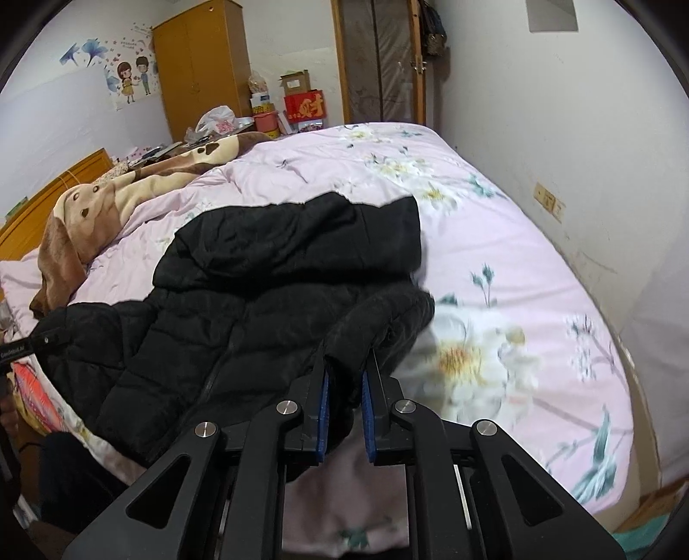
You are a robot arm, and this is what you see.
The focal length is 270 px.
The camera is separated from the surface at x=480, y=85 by 1.277 m.
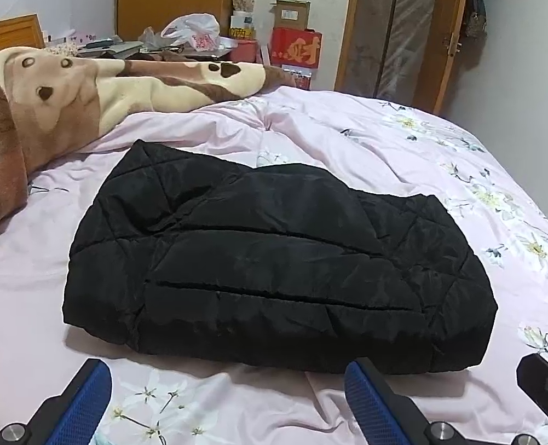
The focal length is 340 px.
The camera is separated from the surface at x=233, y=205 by 0.394 m.
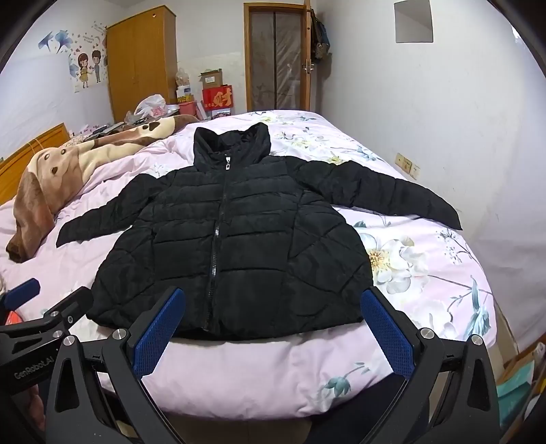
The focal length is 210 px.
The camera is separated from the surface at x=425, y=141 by 0.979 m.
